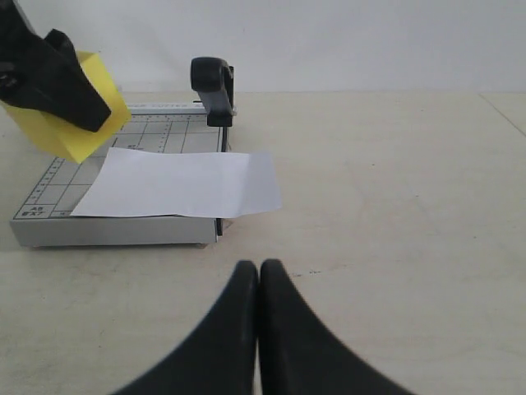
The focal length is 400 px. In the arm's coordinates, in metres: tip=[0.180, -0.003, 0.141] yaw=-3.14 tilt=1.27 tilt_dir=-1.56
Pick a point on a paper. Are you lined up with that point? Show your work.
Paper: at (137, 183)
Where the gripper would land if it went straight down: below the image
Gap right in the image ≈ -0.121 m
Gap up in the image ≈ 0.240 m
Image right, in the arm's axes = (cos(yaw), sin(yaw)) = (cos(-3.14), sin(-3.14)) = (-1.000, -0.002)
Image up, in the arm's axes = (-sin(yaw), cos(yaw)) = (0.002, -1.000)
Move = gap right × image right + gap up × image up = -0.121 × (-1.000, -0.002) + 0.240 × (0.002, -1.000) = (0.121, -0.240) m
New position = tip + move = (0.180, -0.003) + (0.121, -0.240) = (0.301, -0.243) m
Distance to move = √(0.121² + (-0.240)²) = 0.269 m
Lined up (within 0.02 m)? 0.269 ≥ 0.02, so no
